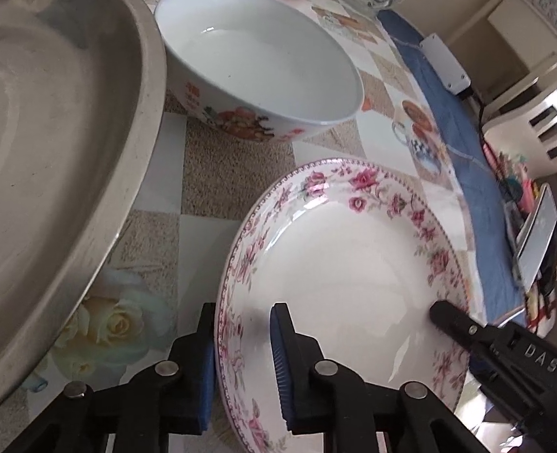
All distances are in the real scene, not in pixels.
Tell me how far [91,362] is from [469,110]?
64.2 centimetres

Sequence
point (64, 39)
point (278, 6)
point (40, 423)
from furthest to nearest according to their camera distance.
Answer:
point (278, 6), point (64, 39), point (40, 423)

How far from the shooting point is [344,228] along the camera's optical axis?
16.9 centimetres

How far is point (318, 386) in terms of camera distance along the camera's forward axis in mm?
74

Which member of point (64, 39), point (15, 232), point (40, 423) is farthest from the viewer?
point (64, 39)

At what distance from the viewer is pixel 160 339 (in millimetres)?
110

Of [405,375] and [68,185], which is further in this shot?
[405,375]

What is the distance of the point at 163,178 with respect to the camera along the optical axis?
13.6cm

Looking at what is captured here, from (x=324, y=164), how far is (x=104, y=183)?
4.21 inches

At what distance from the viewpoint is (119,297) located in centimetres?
10.8

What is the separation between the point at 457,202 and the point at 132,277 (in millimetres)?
302

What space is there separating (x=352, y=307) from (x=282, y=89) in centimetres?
13.6

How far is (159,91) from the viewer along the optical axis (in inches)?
3.21

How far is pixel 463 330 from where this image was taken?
152mm

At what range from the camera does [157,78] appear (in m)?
0.083

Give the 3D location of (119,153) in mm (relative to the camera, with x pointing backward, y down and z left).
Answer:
(-72, -21, 43)

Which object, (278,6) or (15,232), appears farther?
(278,6)

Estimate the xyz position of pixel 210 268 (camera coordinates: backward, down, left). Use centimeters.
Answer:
(-13.2, 1.9, 3.1)

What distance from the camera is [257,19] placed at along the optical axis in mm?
157

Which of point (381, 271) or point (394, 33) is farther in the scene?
point (394, 33)

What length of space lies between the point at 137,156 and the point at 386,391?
3.83 inches

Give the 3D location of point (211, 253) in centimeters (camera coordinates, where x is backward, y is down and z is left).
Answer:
(-13.5, 1.3, 3.1)

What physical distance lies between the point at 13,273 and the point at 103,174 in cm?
4.7
